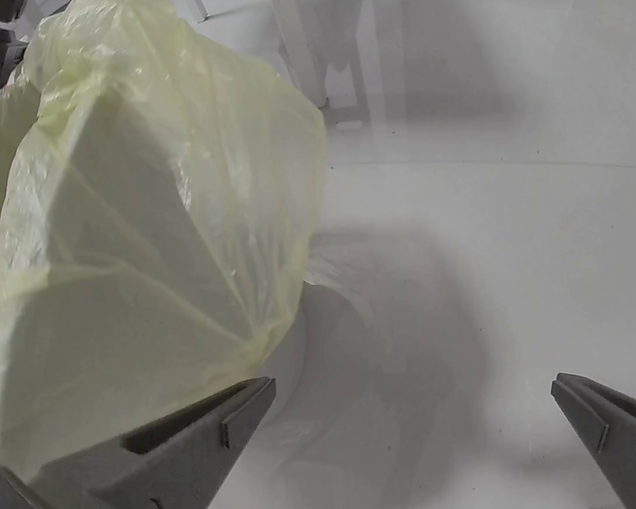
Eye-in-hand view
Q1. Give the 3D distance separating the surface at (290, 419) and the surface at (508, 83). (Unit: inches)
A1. 18.5 inches

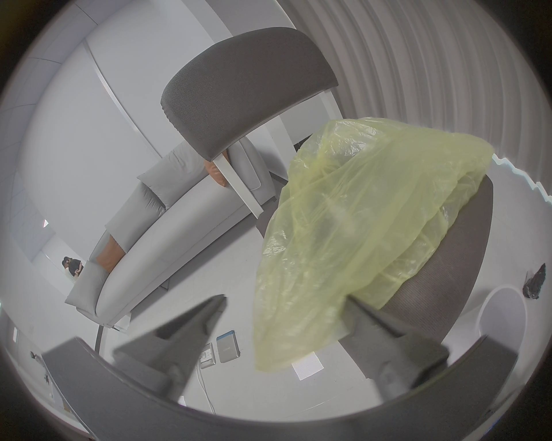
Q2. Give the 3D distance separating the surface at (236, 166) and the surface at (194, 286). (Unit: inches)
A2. 35.0 inches

